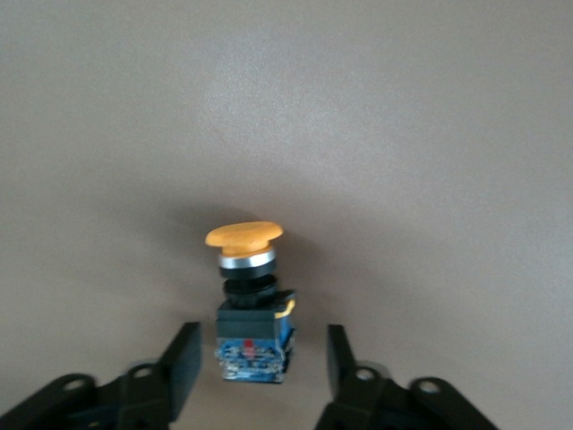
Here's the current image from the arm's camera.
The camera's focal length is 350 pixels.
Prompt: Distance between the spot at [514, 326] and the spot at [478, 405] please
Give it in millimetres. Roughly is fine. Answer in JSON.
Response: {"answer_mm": 54}

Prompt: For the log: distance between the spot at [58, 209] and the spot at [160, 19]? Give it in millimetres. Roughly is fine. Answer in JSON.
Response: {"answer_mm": 120}

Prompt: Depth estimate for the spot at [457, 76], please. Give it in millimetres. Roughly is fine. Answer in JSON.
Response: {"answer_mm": 185}

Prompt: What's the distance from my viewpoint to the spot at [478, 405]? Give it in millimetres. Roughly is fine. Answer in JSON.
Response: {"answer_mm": 209}

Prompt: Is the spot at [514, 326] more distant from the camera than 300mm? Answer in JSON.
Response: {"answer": false}

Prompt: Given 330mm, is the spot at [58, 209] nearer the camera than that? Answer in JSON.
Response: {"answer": true}

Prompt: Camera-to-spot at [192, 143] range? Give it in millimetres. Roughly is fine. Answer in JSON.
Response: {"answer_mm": 191}

